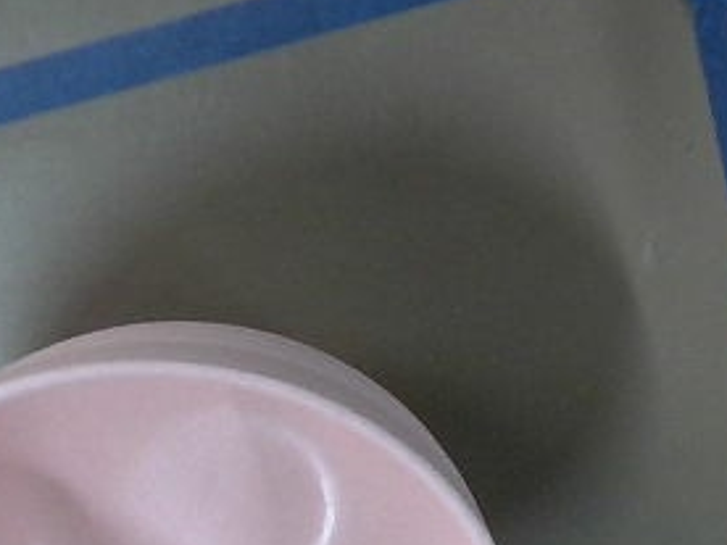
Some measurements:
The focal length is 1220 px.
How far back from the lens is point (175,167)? 224 mm
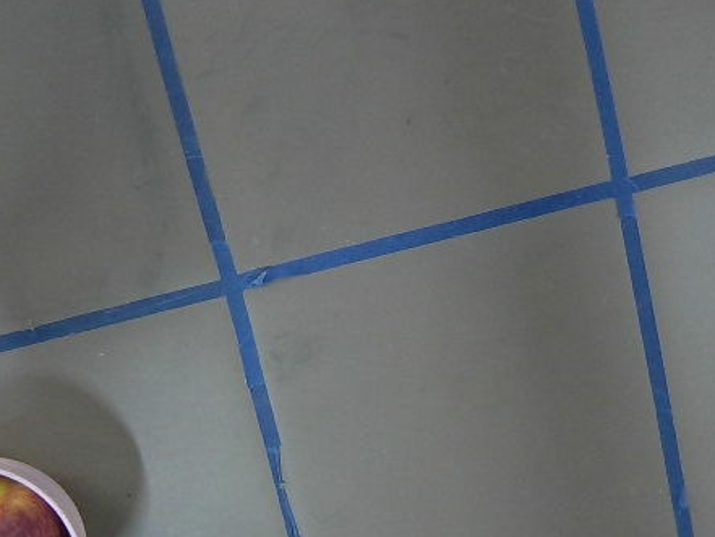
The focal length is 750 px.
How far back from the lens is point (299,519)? 455 mm
